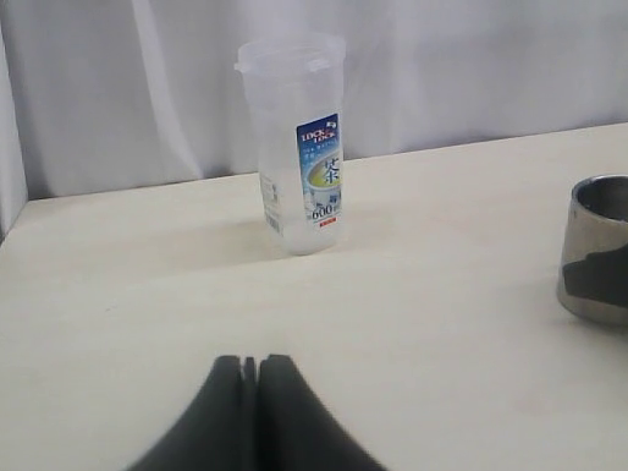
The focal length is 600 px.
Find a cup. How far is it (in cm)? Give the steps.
Pixel: (612, 208)
Edges: (606, 176), (606, 324)
Apparent span = 324 − 176 = 148 px
Actual span ≈ 10.1 cm
Distance from the camera = focal length × actual span ÷ apparent span = 600 × 10.1 ÷ 148 = 40.9 cm
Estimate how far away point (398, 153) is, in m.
0.685
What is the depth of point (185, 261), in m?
0.539
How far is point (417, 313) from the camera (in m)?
0.438
